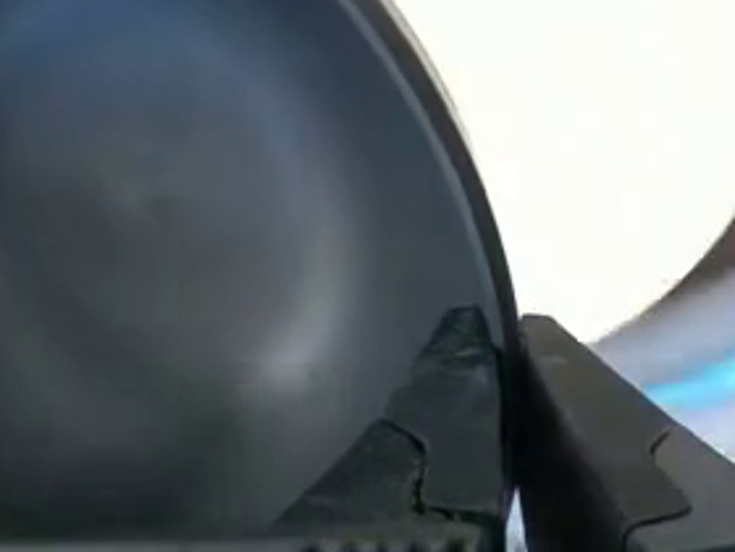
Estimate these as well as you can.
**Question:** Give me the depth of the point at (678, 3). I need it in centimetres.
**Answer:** Somewhere near 30.3 cm.

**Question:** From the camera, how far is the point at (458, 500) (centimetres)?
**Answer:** 6.3 cm, roughly.

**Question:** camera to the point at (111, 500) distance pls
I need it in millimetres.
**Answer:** Roughly 155 mm from the viewpoint.

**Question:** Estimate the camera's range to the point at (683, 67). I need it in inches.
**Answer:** Roughly 11.8 in from the viewpoint.

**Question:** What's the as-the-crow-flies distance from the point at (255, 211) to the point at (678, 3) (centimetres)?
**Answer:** 22.6 cm

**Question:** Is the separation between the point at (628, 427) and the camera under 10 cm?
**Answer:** yes

